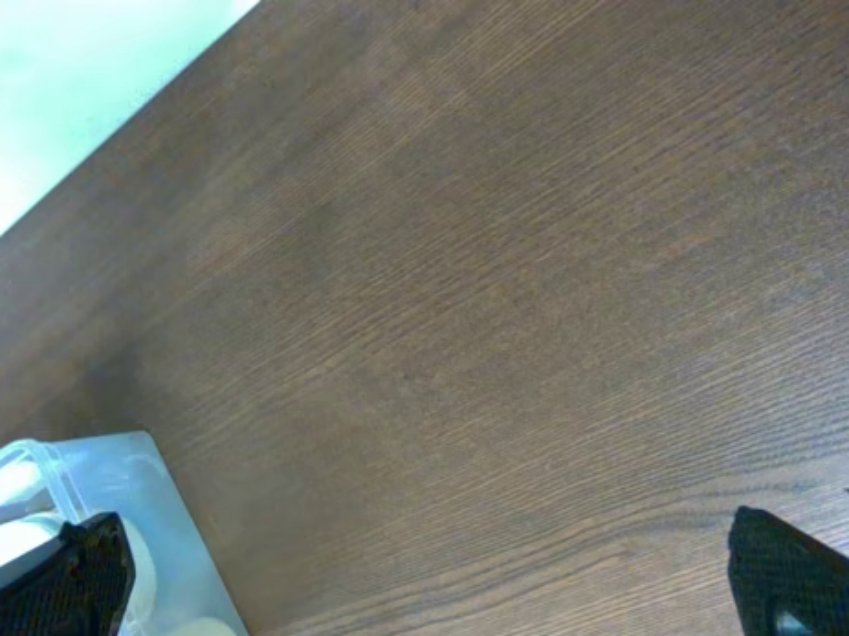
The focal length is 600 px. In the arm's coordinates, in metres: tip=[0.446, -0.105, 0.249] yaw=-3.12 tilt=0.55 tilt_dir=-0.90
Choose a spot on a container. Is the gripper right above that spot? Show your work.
Container: pixel (88, 488)
Spot straight below the gripper: (577, 389)
Offset right in the image ≈ -0.290 m
Offset up in the image ≈ -0.067 m
Image right, in the arm's axes = (cos(yaw), sin(yaw)) = (cos(-3.12), sin(-3.12)) = (-1.000, -0.022)
Image up, in the arm's axes = (-sin(yaw), cos(yaw)) = (0.022, -1.000)
Move = offset right × image right + offset up × image up = -0.290 × (-1.000, -0.022) + (-0.067) × (0.022, -1.000) = (0.289, 0.073) m
Target = tip + move = (0.446, -0.105) + (0.289, 0.073) = (0.735, -0.032) m
Length of the move = √(0.289² + 0.073²) = 0.298 m
Lined up (within 0.02 m)? 0.298 ≥ 0.02, so no
